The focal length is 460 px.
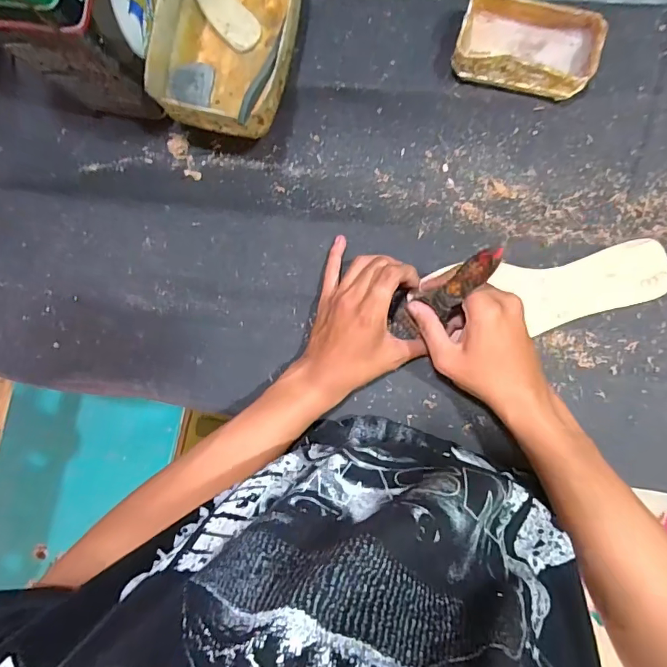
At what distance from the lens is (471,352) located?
387 millimetres

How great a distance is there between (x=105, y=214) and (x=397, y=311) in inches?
13.56

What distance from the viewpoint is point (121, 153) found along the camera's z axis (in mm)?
557

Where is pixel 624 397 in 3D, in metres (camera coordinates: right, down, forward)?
(0.283, 0.062, 0.453)

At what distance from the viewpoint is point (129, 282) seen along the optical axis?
51.4cm

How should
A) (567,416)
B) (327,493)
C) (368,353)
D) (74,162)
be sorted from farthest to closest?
1. (74,162)
2. (368,353)
3. (567,416)
4. (327,493)

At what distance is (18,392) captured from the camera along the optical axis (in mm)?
762

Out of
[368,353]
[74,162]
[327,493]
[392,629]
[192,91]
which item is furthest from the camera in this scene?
[74,162]

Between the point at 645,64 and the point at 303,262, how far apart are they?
0.389 meters

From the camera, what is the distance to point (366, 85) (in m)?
0.489

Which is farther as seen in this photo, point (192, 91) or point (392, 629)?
point (192, 91)

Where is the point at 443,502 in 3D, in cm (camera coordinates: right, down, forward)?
(6.8, 10.4, 28.8)

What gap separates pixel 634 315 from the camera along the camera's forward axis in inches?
17.79

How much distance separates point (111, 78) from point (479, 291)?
388 mm

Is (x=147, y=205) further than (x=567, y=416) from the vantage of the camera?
Yes

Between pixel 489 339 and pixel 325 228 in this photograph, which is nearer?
pixel 489 339

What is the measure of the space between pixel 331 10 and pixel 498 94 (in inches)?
7.76

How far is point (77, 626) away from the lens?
212 millimetres

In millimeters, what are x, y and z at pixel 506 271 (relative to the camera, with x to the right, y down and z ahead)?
(169, -60, 454)

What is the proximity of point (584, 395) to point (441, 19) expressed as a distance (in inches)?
15.92

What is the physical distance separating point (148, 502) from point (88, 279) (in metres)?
0.285

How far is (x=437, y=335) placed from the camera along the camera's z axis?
15.87 inches

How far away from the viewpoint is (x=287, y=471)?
34.1 centimetres
